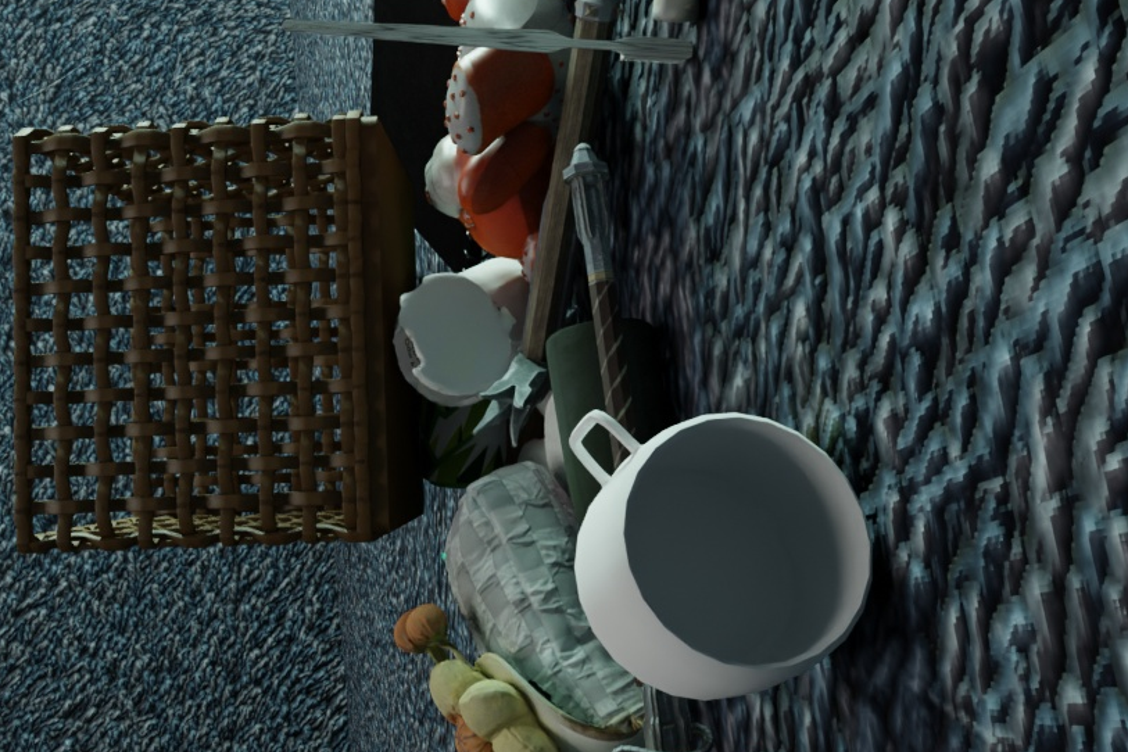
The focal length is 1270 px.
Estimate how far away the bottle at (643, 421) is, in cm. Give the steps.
Edge pixels: (552, 334), (583, 517)
Real size across the view ≈ 9.0 cm
Apparent size = √((583 - 552)² + (517 - 334)²) = 186 px
Distance from the camera = focal length · real size / apparent size = 1270 · 9.0 / 186 = 61.5 cm
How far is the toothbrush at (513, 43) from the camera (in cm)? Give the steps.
Edge pixels: (283, 25), (694, 53)
Real size across the view ≈ 18.1 cm
Apparent size = √((694 - 283)² + (53 - 25)²) = 412 px
Distance from the camera = focal length · real size / apparent size = 1270 · 18.1 / 412 = 55.8 cm
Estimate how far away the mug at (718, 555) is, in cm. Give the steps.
Edge pixels: (574, 555), (870, 555)
Real size across the view ≈ 10.6 cm
Apparent size = 870 - 574 = 296 px
Distance from the camera = focal length · real size / apparent size = 1270 · 10.6 / 296 = 45.5 cm
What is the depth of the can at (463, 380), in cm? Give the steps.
Edge pixels: (440, 273), (468, 482)
Real size across the view ≈ 14.7 cm
Apparent size = √((468 - 440)² + (482 - 273)²) = 211 px
Distance from the camera = focal length · real size / apparent size = 1270 · 14.7 / 211 = 88.5 cm
